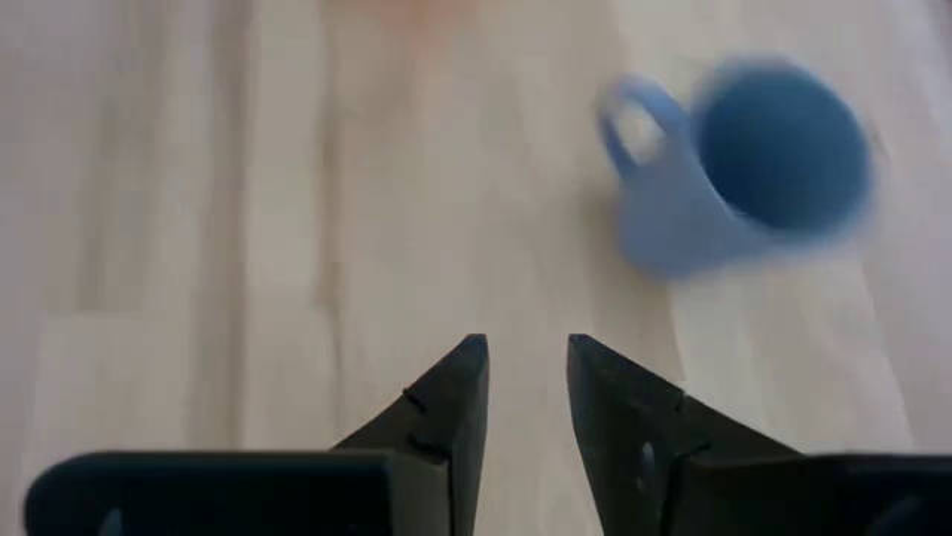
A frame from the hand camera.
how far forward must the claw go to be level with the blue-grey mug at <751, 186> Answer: 15.1 cm
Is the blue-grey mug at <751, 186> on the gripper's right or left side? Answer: right
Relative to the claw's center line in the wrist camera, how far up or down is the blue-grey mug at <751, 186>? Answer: up by 1.0 cm
